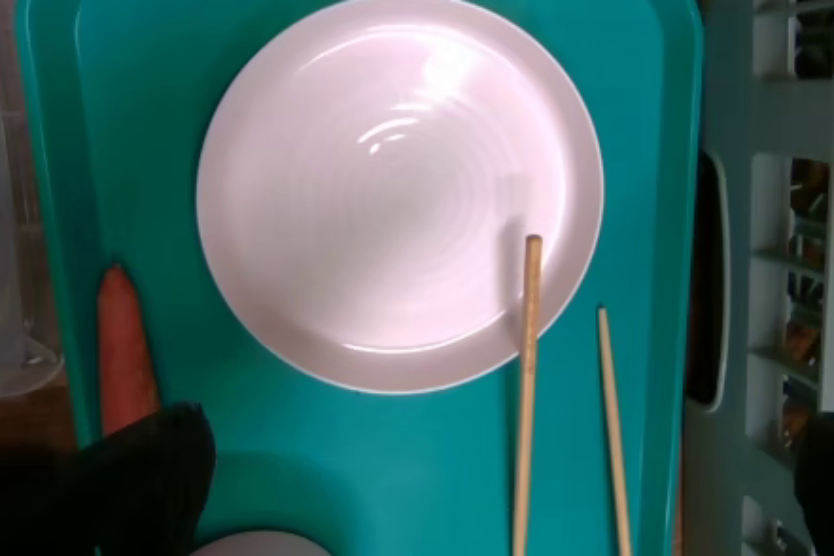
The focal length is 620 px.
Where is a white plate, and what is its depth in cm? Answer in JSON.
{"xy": [401, 152], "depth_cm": 29.5}
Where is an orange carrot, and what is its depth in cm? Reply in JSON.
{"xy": [123, 364], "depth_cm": 26.3}
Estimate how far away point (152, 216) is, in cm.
27.1
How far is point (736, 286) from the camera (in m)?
0.32
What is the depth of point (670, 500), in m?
0.37
